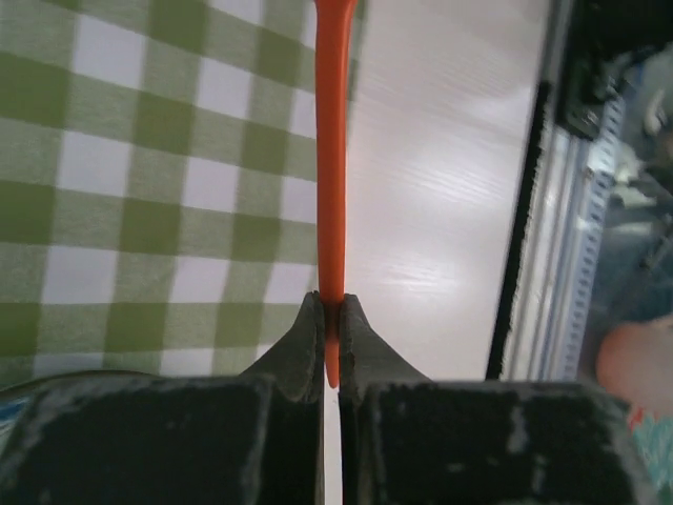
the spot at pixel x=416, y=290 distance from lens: 11 in
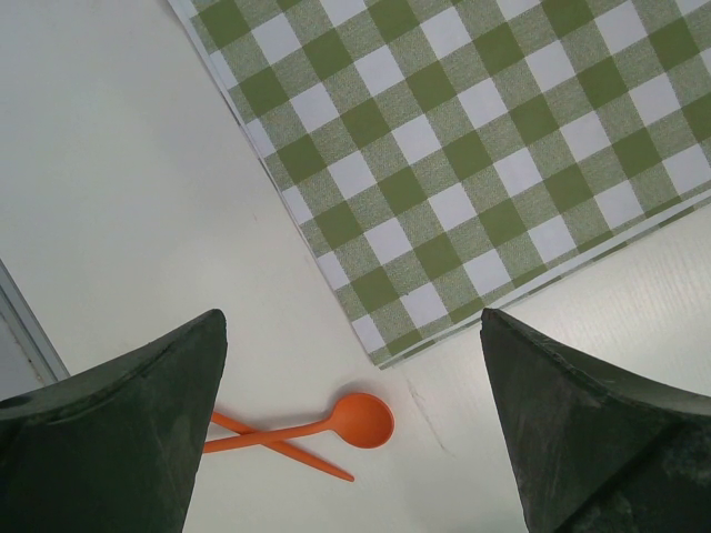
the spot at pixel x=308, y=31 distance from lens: 11 in
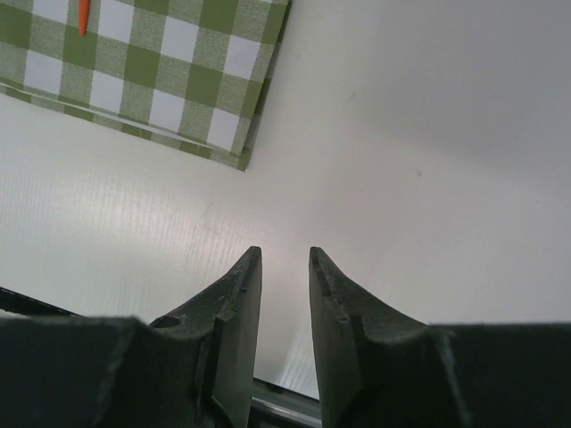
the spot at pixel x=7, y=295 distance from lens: 13 in
